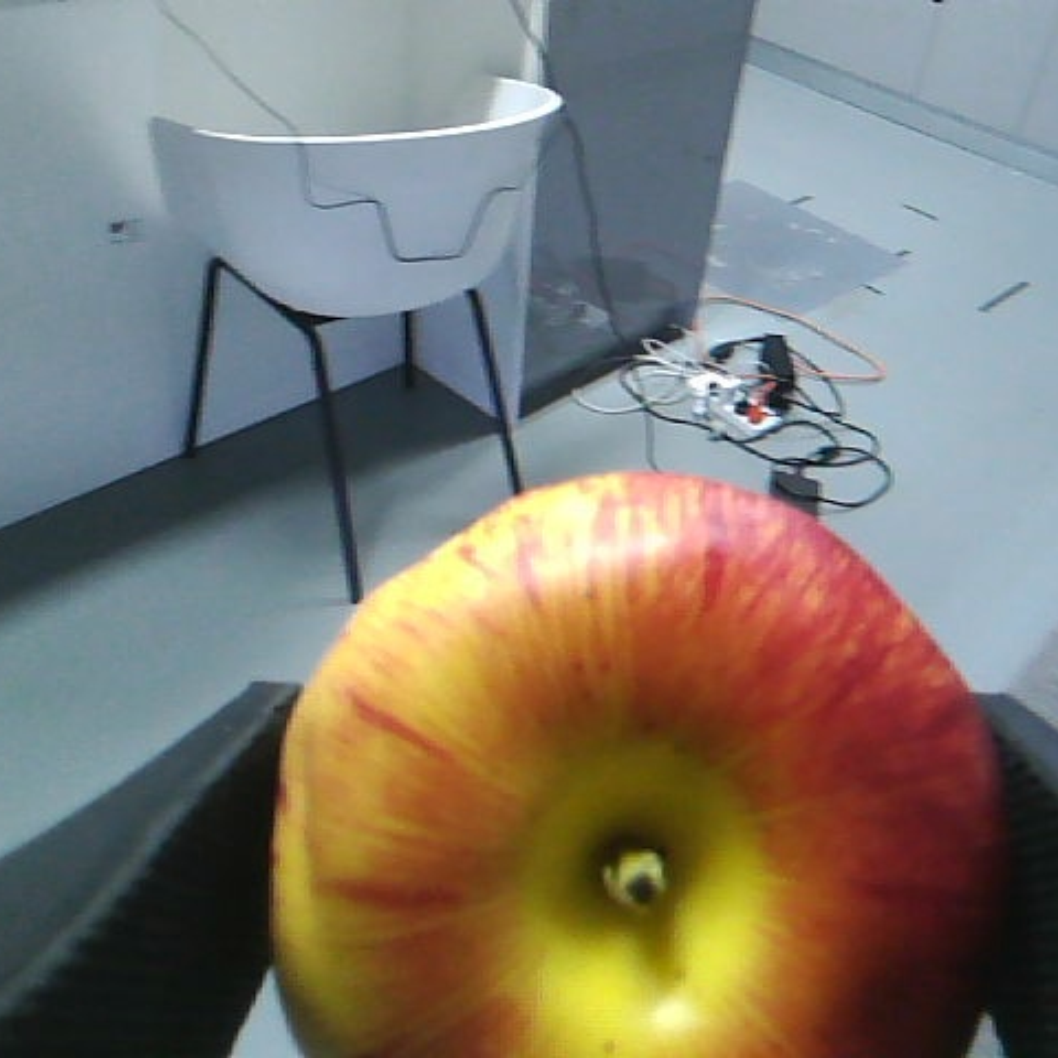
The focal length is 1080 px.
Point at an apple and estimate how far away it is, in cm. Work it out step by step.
Pixel: (642, 787)
Edge pixels: (283, 764), (995, 764)
Span in pixels = 995 - 283 = 712 px
True span: about 6.6 cm
Distance = focal length * true span / span in pixels = 1080 * 6.6 / 712 = 10.0 cm
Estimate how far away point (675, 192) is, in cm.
223.5
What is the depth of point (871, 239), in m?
3.14
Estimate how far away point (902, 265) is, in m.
3.03
